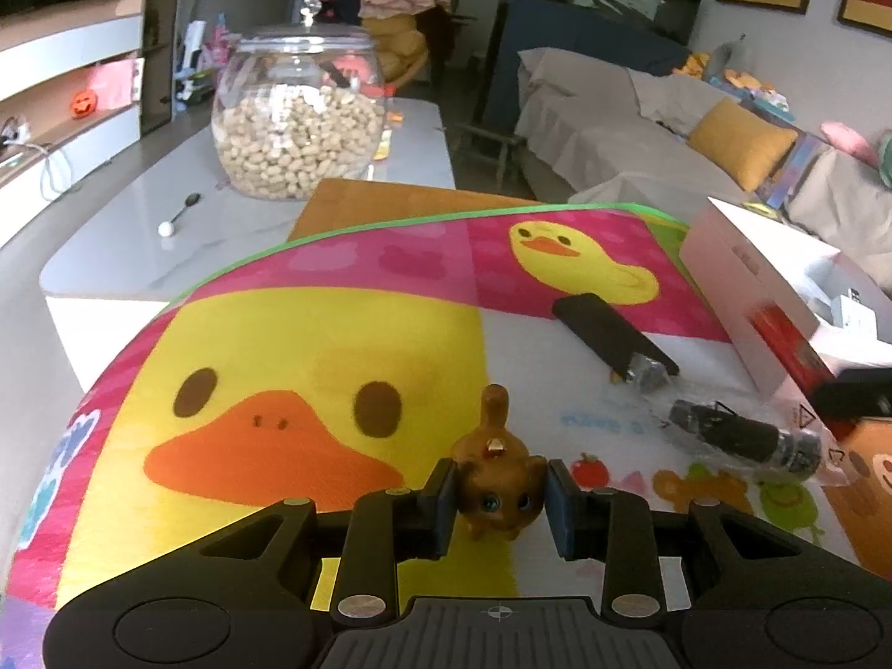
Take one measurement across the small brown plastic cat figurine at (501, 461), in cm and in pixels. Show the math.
Physical size ≈ 2.4 cm
Opposite edges: (457, 471), (534, 455)
Apparent size = sqrt((534 - 457)^2 + (471 - 455)^2) = 79 px
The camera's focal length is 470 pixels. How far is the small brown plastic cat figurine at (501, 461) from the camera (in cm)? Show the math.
Distance = focal length * physical size / apparent size = 470 * 2.4 / 79 = 14.3 cm
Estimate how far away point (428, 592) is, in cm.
14.2
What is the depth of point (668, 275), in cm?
37.8
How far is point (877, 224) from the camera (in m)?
0.853
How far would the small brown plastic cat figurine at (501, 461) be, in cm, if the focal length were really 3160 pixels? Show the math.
Distance = focal length * physical size / apparent size = 3160 * 2.4 / 79 = 96.0 cm
